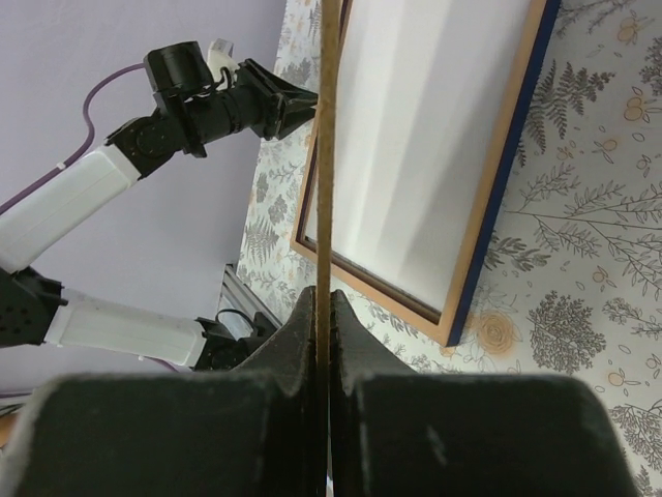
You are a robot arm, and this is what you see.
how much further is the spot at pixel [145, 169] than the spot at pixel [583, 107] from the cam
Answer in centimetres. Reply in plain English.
The range offset of the spot at pixel [145, 169] beyond the spot at pixel [583, 107] is 16.9 centimeters.
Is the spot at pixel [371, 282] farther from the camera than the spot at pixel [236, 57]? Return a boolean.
False
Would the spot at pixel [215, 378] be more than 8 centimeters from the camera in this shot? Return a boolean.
False
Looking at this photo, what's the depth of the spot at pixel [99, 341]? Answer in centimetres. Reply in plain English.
The spot at pixel [99, 341] lies at roughly 50.8 centimeters from the camera.
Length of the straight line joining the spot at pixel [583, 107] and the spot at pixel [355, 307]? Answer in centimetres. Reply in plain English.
The straight-line distance between the spot at pixel [583, 107] and the spot at pixel [355, 307] is 33.3 centimeters.
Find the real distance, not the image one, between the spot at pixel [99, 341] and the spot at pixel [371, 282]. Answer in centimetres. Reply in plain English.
A string stretched from the spot at pixel [99, 341] to the spot at pixel [371, 282] would measure 35.0 centimeters.
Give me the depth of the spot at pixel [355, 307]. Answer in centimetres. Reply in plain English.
The camera is separated from the spot at pixel [355, 307] by 53.5 centimeters.
